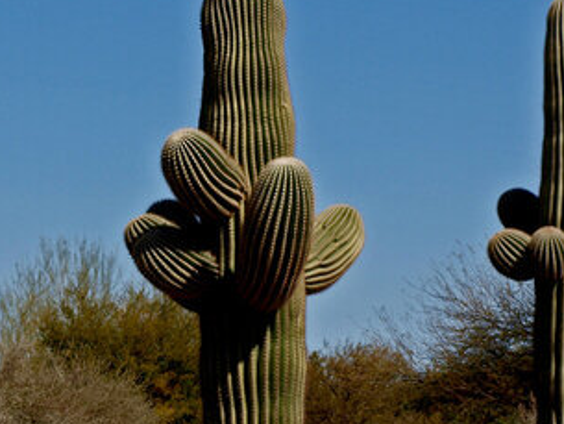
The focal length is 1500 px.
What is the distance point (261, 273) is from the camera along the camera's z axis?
30.5ft

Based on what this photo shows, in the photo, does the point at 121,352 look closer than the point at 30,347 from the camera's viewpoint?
No

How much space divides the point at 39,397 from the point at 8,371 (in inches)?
41.9

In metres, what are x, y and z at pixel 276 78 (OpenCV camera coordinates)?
(-0.04, -0.88, 10.01)

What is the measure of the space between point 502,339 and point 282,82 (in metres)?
29.2

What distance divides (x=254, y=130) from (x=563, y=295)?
154 inches

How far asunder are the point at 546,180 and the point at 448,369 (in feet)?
85.0

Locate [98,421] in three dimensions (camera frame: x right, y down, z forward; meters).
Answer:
(-3.44, 3.92, 27.98)

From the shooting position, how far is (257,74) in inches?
392

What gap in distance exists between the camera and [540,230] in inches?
494

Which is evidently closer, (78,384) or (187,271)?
(187,271)

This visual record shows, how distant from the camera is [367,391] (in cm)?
4254

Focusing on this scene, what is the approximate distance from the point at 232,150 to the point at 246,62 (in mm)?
599

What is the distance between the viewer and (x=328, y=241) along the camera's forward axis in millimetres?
10074

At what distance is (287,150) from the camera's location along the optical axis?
32.8 ft

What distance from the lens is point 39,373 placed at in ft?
91.9

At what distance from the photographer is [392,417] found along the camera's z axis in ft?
129

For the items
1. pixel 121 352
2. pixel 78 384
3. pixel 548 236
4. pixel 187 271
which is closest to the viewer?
pixel 187 271

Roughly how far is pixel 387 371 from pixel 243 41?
1297 inches

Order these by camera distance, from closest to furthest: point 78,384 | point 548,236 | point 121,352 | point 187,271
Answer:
point 187,271 → point 548,236 → point 78,384 → point 121,352

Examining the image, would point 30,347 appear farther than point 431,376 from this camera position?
No

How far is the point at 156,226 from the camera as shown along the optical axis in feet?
32.4

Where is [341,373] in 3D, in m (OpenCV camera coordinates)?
(1.71, 4.66, 43.34)
